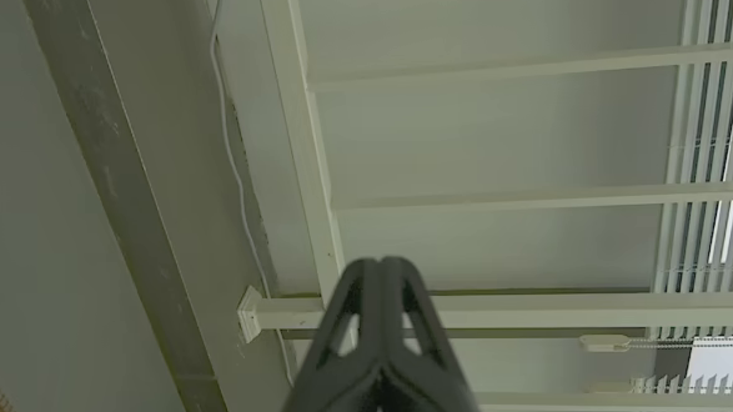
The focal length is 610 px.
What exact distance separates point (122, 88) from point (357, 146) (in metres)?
0.478

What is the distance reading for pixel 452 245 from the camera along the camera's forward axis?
111.9 centimetres

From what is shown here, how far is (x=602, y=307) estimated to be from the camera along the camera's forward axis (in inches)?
35.93

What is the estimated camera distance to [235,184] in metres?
1.011

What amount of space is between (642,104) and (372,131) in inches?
17.24

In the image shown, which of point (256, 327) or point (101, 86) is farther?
point (256, 327)

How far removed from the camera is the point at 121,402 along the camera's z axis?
0.770m

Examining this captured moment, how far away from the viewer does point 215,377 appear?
35.12 inches

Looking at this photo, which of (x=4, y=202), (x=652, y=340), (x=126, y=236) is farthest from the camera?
(x=652, y=340)

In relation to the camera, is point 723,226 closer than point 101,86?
No

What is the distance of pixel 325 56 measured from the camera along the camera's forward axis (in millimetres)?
1021

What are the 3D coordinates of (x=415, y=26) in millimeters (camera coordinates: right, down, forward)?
(77, -281, 982)

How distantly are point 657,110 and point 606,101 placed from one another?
0.259ft

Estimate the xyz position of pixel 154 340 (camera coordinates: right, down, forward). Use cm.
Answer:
(-30.2, 19.1, 85.9)

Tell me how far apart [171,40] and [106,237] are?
0.274 metres

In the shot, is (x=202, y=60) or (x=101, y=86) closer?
(x=101, y=86)

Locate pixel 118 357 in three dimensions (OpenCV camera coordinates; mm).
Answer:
(-319, 195, 771)

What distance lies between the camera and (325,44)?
1.012 m

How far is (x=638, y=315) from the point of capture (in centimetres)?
90.2

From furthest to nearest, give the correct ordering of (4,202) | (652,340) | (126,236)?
(652,340)
(126,236)
(4,202)

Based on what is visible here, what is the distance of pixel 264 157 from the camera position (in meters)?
1.106

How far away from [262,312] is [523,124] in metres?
0.535

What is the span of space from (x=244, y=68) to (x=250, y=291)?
0.374 meters
